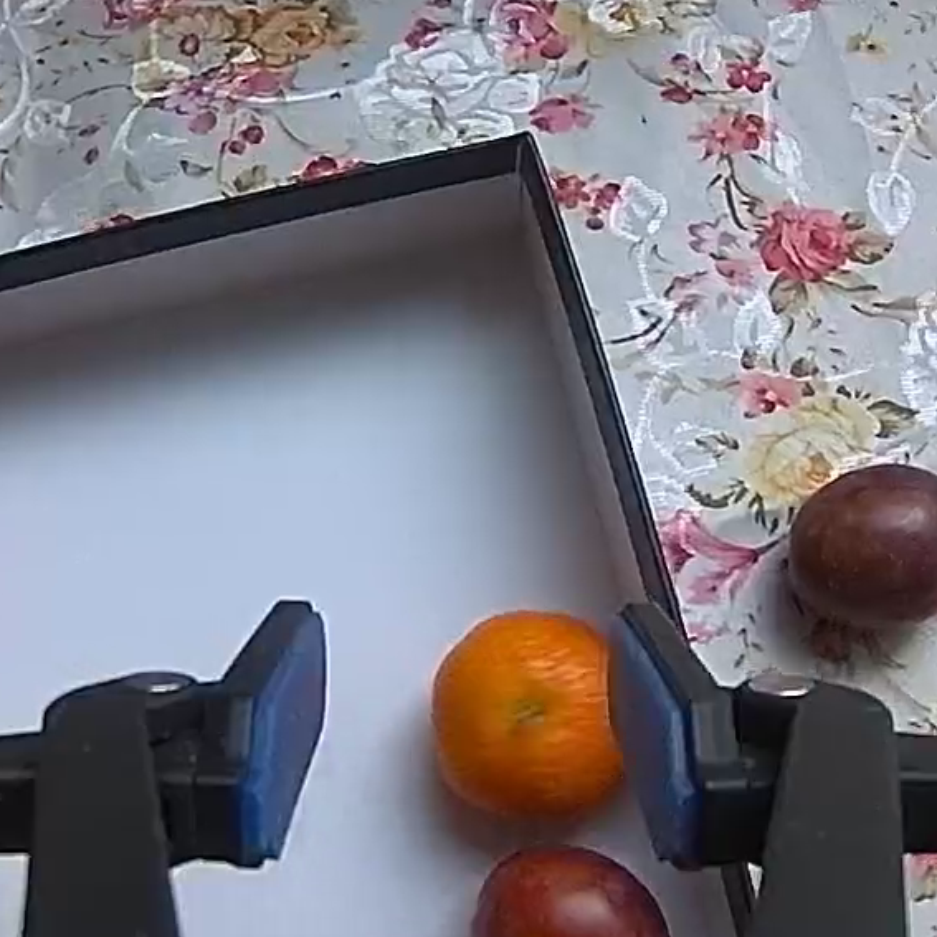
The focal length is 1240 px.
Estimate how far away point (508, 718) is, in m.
0.216
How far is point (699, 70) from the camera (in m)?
0.309
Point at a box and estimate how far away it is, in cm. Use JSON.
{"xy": [341, 397], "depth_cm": 26.9}
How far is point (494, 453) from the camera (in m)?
0.263
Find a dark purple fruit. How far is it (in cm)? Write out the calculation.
Position in the image: (883, 546)
Edge pixels: (852, 625), (914, 468)
Size in pixels = sqrt((914 - 852)**2 + (625 - 468)**2) = 169 px
Actual size ~ 3.4 cm
Depth = focal length * actual size / size in pixels = 1240 * 3.4 / 169 = 24.9 cm
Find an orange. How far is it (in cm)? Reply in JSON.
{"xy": [524, 688], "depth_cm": 21.7}
